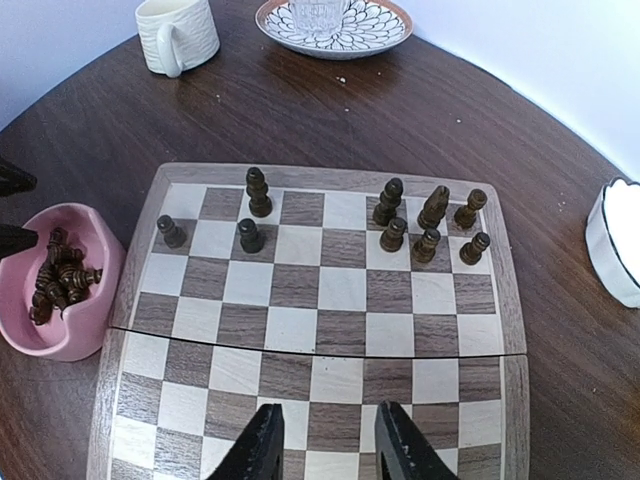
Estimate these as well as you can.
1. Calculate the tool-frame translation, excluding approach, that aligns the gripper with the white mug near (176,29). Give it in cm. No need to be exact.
Left by 17 cm, then up by 18 cm
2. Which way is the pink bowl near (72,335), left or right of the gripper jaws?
Left
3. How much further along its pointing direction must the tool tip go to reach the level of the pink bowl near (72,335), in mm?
68 mm
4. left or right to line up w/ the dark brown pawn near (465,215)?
Right
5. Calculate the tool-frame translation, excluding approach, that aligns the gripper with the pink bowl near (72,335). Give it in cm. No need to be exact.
Left by 16 cm, then down by 4 cm
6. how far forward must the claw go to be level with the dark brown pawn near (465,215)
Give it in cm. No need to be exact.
16 cm
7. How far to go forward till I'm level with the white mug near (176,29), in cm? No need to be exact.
32 cm
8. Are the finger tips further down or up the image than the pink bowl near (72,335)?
Down
